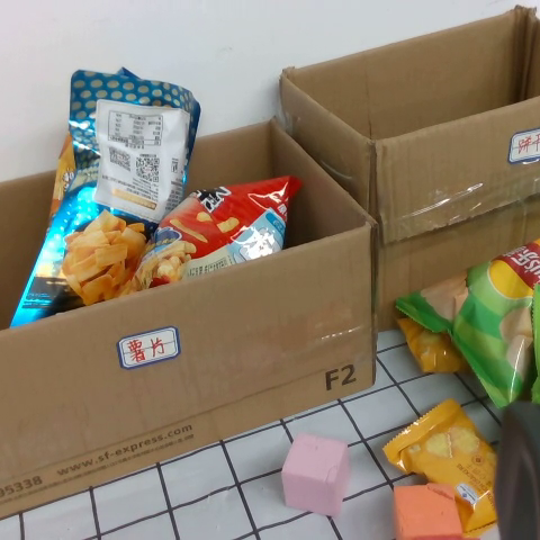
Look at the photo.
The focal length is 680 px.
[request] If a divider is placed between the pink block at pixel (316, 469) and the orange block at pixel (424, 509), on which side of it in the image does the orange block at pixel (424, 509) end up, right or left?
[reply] right
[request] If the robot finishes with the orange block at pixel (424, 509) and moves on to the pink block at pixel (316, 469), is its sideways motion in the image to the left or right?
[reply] left
